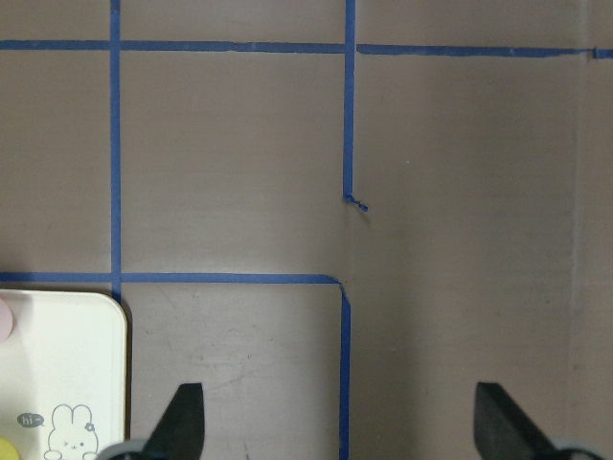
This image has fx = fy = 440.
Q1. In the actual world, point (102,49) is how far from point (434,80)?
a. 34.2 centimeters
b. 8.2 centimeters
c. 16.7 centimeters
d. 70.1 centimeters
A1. a

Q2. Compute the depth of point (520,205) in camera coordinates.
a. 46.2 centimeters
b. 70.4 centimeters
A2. a

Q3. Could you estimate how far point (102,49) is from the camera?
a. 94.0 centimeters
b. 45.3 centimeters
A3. b

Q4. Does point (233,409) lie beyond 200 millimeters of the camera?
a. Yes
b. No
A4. a

